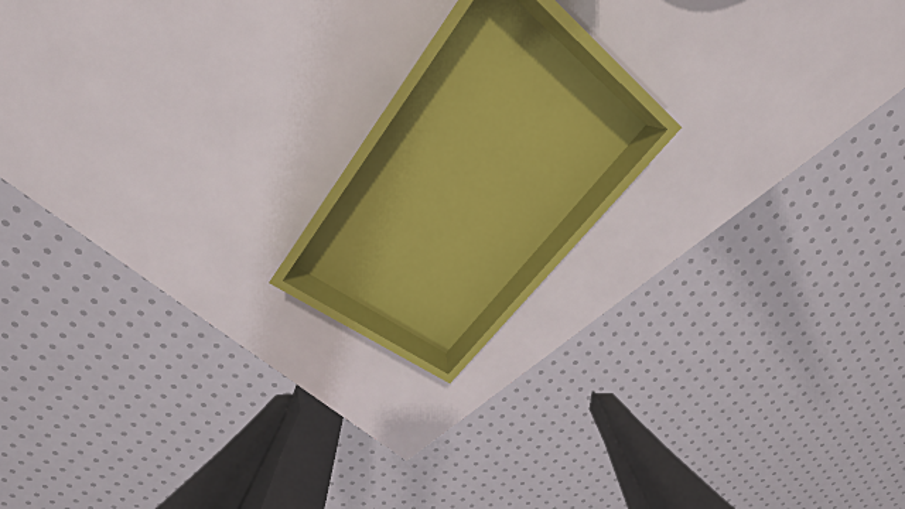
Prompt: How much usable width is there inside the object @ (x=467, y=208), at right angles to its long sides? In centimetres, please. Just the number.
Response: 16.3

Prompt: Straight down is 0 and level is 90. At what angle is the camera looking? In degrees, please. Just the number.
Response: 24

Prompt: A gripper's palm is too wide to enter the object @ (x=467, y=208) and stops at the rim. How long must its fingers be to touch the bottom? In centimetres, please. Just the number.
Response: 3.1

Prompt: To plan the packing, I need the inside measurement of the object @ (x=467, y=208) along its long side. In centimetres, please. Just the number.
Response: 26.5

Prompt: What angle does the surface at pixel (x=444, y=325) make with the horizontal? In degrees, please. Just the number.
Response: 0

